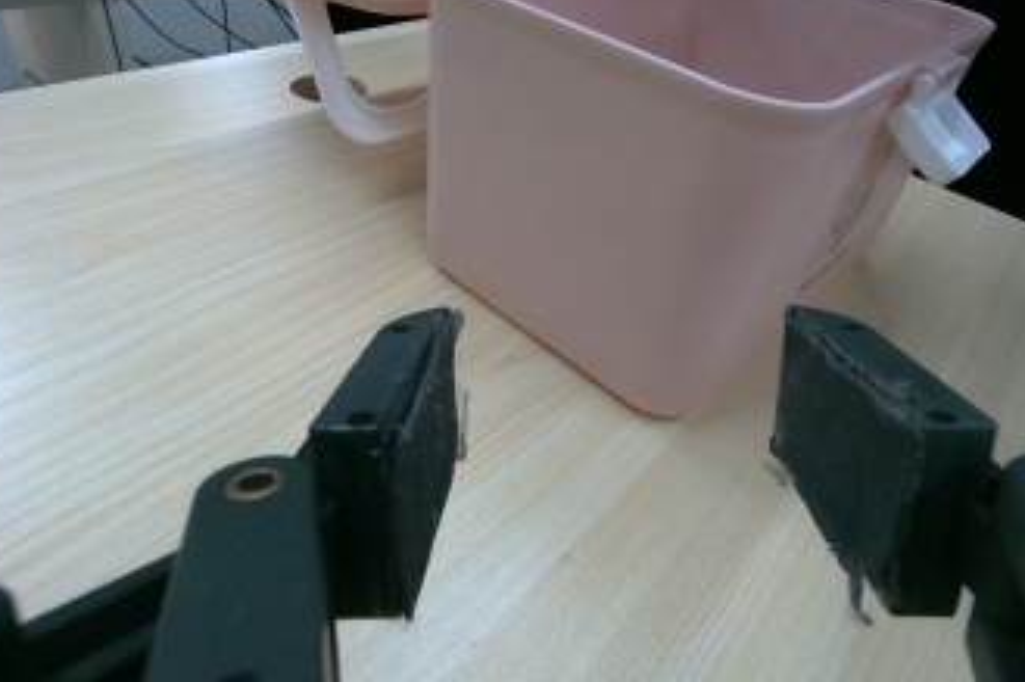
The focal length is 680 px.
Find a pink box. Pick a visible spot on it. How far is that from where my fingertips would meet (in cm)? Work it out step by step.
Where the fingertips would meet: pixel (625, 347), depth ≈ 11.2 cm
Pink box: pixel (683, 154), depth ≈ 19.0 cm
Ahead = object depth − fingertip depth = 19.0 − 11.2 = 7.8 cm
Right of the fingertips ≈ 2.4 cm
Down from the fingertips ≈ -5.0 cm
Distance = √(ahead² + right² + down²) = √(7.8² + 2.4² + (-5.0)²) = 9.6 cm
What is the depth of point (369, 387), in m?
0.079
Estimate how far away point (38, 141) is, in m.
0.342
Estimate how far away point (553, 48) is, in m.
0.207
